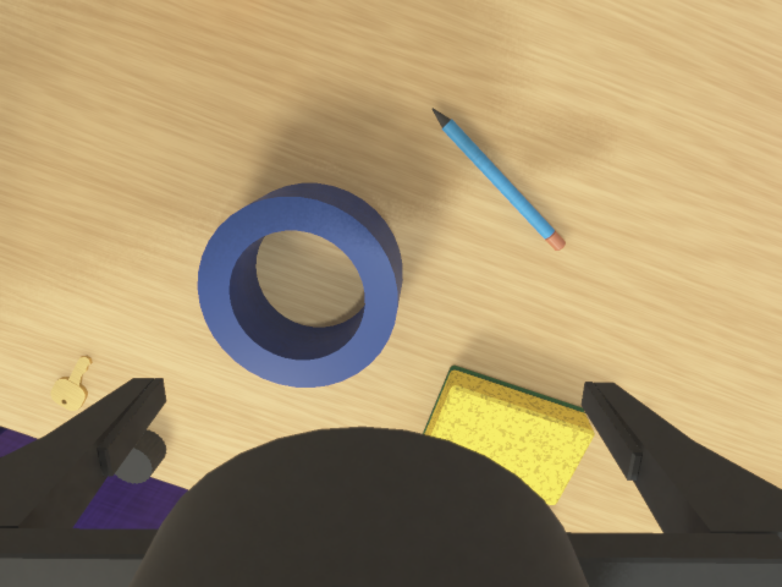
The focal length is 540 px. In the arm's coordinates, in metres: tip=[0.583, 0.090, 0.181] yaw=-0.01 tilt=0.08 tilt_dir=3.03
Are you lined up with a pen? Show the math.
Pen: pixel (500, 181)
Spot straight below the gripper: (410, 222)
Error right in the image ≈ 0.052 m
Error up in the image ≈ 0.027 m
Image right, in the arm's axes = (cos(yaw), sin(yaw)) = (cos(-0.01), sin(-0.01)) = (1.000, -0.010)
Image up, in the arm's axes = (-sin(yaw), cos(yaw)) = (0.010, 1.000)
Move = error right * image right + error up * image up = 0.052 * (1.000, -0.010) + 0.027 * (0.010, 1.000) = (0.052, 0.026) m
Goal = tip + move = (0.583, 0.090) + (0.052, 0.026) = (0.635, 0.116) m
Length of the move = sqrt(0.052^2 + 0.026^2) = 0.058 m
Lined up (within 0.02 m)? 0.058 >= 0.02, so no
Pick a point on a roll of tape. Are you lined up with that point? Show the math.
Roll of tape: pixel (268, 328)
Spot straight below the gripper: (410, 222)
Error right in the image ≈ -0.083 m
Error up in the image ≈ -0.063 m
Image right, in the arm's axes = (cos(yaw), sin(yaw)) = (cos(-0.01), sin(-0.01)) = (1.000, -0.010)
Image up, in the arm's axes = (-sin(yaw), cos(yaw)) = (0.010, 1.000)
Move = error right * image right + error up * image up = -0.083 * (1.000, -0.010) + (-0.063) * (0.010, 1.000) = (-0.084, -0.062) m
Goal = tip + move = (0.583, 0.090) + (-0.084, -0.062) = (0.499, 0.028) m
Length of the move = sqrt((-0.084)^2 + (-0.062)^2) = 0.104 m
Lined up (within 0.02 m)? 0.104 >= 0.02, so no
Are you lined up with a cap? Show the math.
Cap: pixel (143, 459)
Spot straight below the gripper: (410, 222)
Error right in the image ≈ -0.180 m
Error up in the image ≈ -0.168 m
Image right, in the arm's axes = (cos(yaw), sin(yaw)) = (cos(-0.01), sin(-0.01)) = (1.000, -0.010)
Image up, in the arm's axes = (-sin(yaw), cos(yaw)) = (0.010, 1.000)
Move = error right * image right + error up * image up = -0.180 * (1.000, -0.010) + (-0.168) * (0.010, 1.000) = (-0.182, -0.166) m
Goal = tip + move = (0.583, 0.090) + (-0.182, -0.166) = (0.401, -0.076) m
Length of the move = sqrt((-0.182)^2 + (-0.166)^2) = 0.246 m
Lined up (within 0.02 m)? 0.246 >= 0.02, so no
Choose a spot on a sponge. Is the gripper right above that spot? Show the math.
Sponge: pixel (512, 428)
Spot straight below the gripper: (410, 222)
Error right in the image ≈ 0.068 m
Error up in the image ≈ -0.121 m
Image right, in the arm's axes = (cos(yaw), sin(yaw)) = (cos(-0.01), sin(-0.01)) = (1.000, -0.010)
Image up, in the arm's axes = (-sin(yaw), cos(yaw)) = (0.010, 1.000)
Move = error right * image right + error up * image up = 0.068 * (1.000, -0.010) + (-0.121) * (0.010, 1.000) = (0.067, -0.122) m
Goal = tip + move = (0.583, 0.090) + (0.067, -0.122) = (0.650, -0.032) m
Length of the move = sqrt(0.067^2 + (-0.122)^2) = 0.139 m
Lined up (within 0.02 m)? 0.139 >= 0.02, so no
